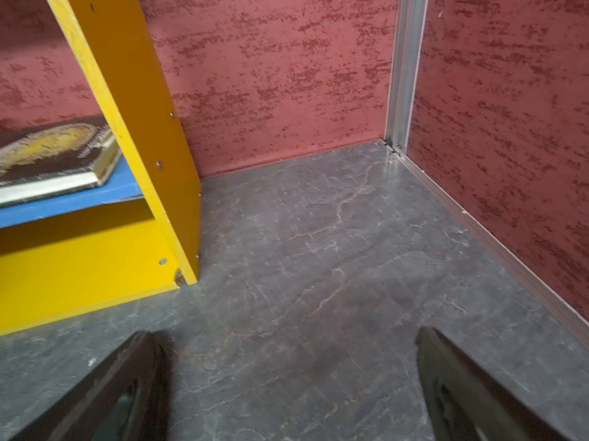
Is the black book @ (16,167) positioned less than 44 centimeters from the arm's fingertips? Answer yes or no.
Yes.
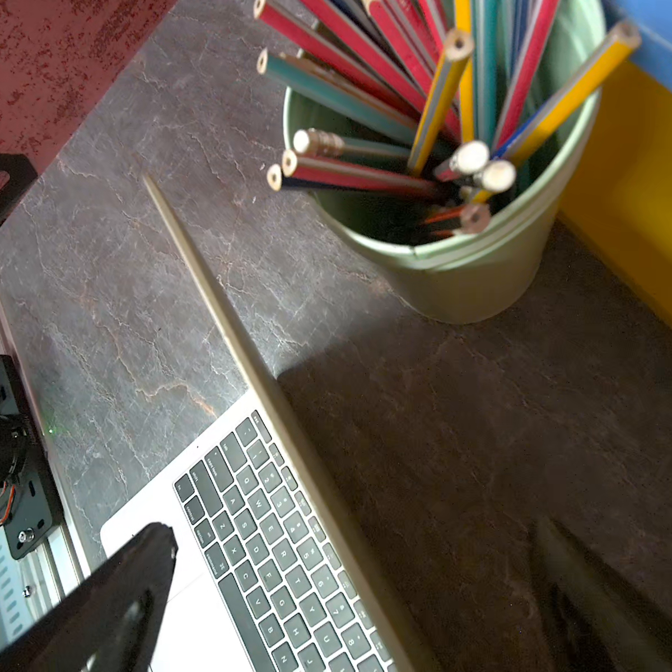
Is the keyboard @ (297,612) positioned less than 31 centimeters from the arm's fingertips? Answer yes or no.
Yes.
